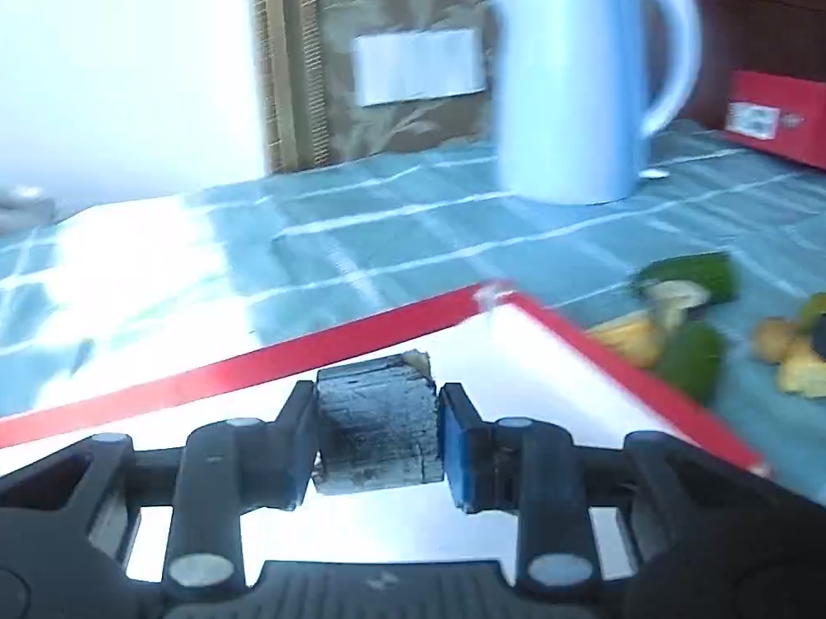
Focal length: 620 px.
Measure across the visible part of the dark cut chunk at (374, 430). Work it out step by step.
True size ~ 3.2 cm
Endpoints: (369, 360), (380, 490)
Size in the image = sqrt((380 - 369)**2 + (490 - 360)**2) = 130 px
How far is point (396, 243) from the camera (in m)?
0.489
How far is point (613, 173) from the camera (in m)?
0.554
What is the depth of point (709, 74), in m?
0.887
